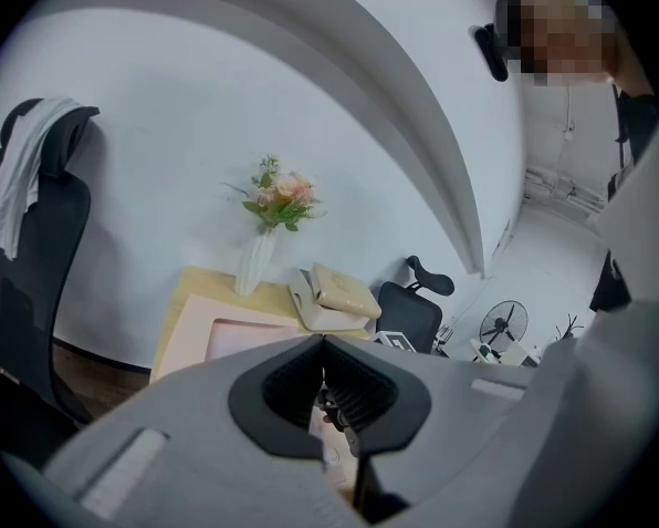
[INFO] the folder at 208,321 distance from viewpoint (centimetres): 25.1
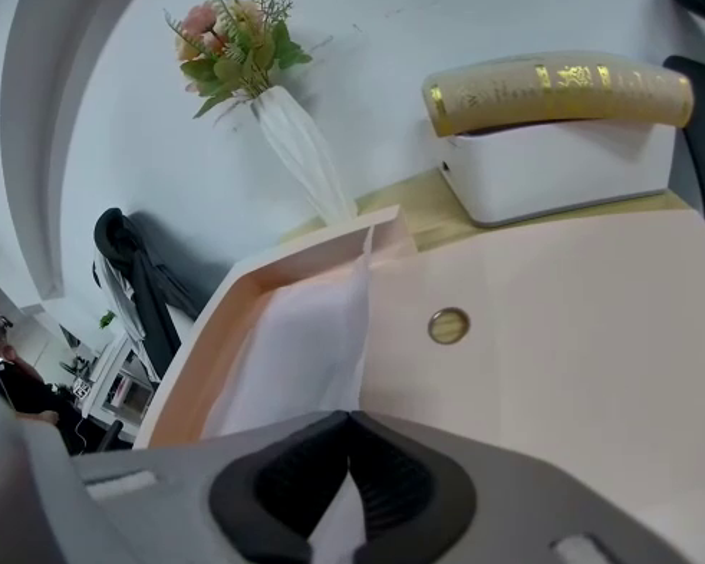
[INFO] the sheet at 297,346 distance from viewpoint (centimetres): 19.4
